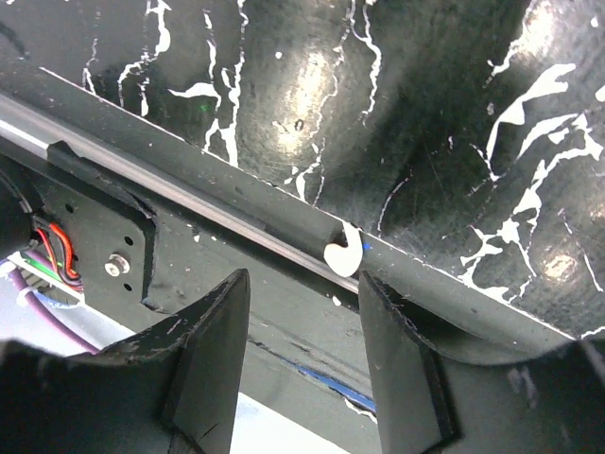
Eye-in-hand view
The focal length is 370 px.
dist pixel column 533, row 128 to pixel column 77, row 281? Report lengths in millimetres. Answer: About 274 millimetres apart.
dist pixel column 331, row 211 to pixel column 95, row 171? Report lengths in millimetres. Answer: About 134 millimetres apart.
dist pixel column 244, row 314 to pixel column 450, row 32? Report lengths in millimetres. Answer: About 117 millimetres apart.
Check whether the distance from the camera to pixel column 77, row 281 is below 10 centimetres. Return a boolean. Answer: False
